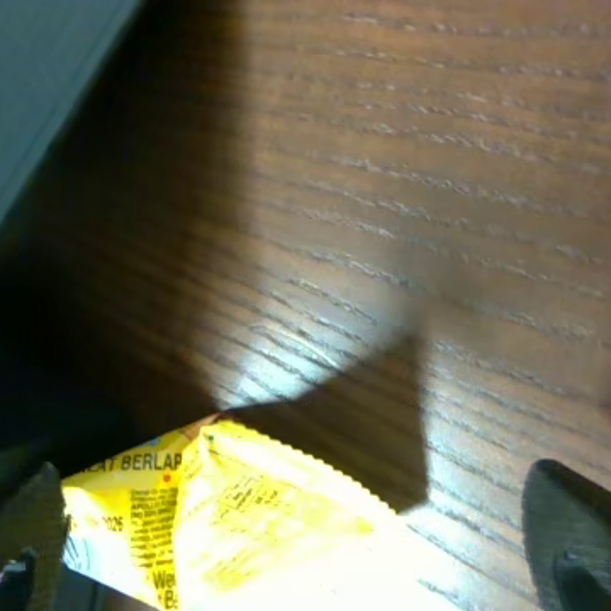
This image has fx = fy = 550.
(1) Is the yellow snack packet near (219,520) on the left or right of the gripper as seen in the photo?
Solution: Left.
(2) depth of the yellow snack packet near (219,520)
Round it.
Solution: 13 centimetres.
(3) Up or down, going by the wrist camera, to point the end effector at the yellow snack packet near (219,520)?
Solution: Down.
